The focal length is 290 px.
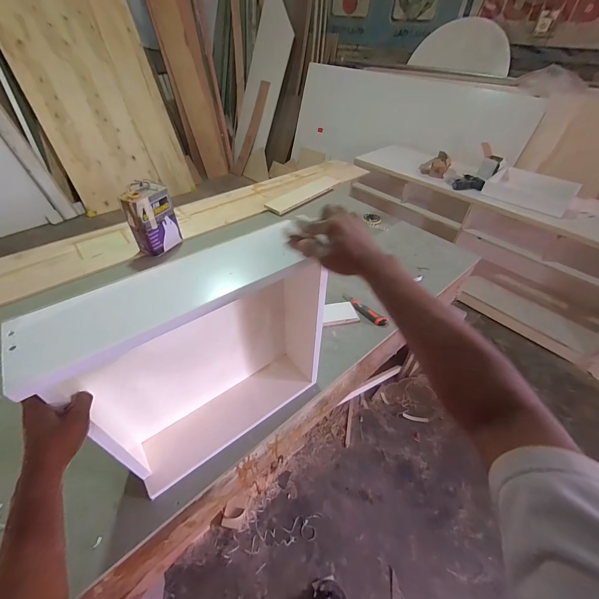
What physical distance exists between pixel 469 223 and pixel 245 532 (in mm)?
2234

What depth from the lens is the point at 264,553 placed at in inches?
46.68

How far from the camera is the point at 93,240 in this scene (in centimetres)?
130.4

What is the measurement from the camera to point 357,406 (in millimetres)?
1637

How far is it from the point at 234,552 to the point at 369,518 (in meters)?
0.598

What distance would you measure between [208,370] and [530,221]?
2082 mm

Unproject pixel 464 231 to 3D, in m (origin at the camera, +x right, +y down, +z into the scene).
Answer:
(1.186, -0.485, 2.048)

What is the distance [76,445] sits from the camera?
371 mm

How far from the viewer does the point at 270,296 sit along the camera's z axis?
653 millimetres

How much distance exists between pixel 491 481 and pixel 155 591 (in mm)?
1494

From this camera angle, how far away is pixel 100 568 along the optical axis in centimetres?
53.9

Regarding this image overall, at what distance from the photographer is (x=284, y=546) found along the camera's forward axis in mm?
1202

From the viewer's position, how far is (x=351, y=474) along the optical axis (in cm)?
140.2

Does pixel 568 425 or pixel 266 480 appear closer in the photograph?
pixel 266 480

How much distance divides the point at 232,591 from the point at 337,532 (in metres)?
0.460

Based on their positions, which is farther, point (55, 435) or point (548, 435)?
point (55, 435)

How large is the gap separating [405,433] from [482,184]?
1742mm

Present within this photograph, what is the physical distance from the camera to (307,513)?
1283 mm

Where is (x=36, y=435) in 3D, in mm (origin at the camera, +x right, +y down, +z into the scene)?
(-332, 171, 360)

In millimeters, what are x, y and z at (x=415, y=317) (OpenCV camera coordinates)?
(140, 21, 344)

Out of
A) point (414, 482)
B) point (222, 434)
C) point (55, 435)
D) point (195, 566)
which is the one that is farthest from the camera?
point (414, 482)

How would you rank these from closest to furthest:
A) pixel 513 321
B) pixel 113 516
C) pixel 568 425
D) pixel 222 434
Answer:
pixel 113 516
pixel 222 434
pixel 568 425
pixel 513 321

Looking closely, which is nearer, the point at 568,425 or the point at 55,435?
the point at 55,435
